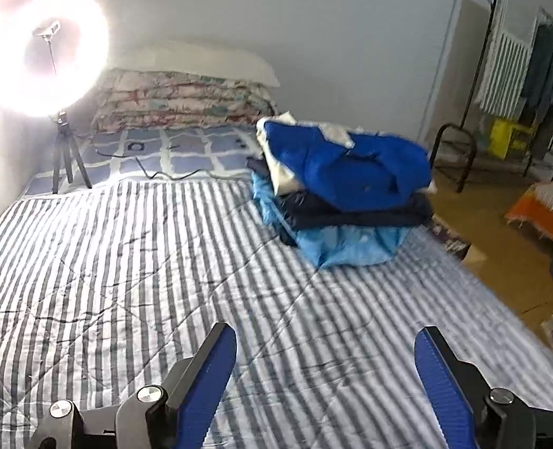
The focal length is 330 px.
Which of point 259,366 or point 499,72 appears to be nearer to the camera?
point 259,366

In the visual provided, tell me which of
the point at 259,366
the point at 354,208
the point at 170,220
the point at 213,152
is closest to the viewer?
the point at 259,366

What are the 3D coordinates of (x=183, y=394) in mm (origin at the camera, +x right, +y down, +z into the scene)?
(-27, 46, 80)

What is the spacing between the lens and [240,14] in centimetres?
139.7

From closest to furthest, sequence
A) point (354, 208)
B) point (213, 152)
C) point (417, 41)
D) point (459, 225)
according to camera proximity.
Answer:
point (354, 208), point (213, 152), point (459, 225), point (417, 41)

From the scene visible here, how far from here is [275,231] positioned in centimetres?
61.7

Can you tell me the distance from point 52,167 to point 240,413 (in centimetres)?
95.3

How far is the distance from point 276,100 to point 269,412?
1.67m

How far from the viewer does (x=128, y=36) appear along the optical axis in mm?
1265

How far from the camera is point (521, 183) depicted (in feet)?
7.35

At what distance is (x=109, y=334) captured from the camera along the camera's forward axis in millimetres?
380

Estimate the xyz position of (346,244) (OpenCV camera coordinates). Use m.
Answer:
(0.117, 0.033, 0.544)

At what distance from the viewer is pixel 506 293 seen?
3.291ft

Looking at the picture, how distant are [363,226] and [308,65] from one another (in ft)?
4.67

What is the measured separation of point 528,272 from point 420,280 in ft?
3.48

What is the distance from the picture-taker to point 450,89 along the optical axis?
2.04 metres

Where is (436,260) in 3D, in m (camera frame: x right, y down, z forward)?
(0.315, 0.070, 0.592)

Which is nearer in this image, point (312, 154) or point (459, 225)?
point (312, 154)

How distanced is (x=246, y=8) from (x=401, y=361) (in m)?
1.65

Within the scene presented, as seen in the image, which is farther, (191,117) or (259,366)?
(191,117)

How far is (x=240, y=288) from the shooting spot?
485 mm

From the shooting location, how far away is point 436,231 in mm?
981

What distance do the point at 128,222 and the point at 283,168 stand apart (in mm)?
322
